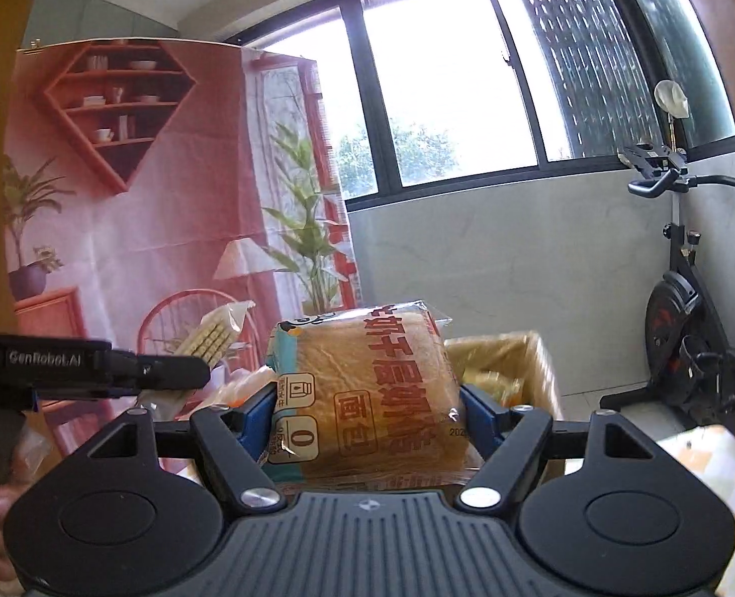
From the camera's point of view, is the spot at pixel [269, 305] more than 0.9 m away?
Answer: yes
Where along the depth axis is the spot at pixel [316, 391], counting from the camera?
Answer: approx. 0.13 m
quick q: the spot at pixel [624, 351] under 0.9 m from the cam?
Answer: no
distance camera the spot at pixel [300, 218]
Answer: approx. 1.32 m
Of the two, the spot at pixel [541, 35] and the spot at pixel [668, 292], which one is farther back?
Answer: the spot at pixel [541, 35]
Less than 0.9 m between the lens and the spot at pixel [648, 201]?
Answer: no
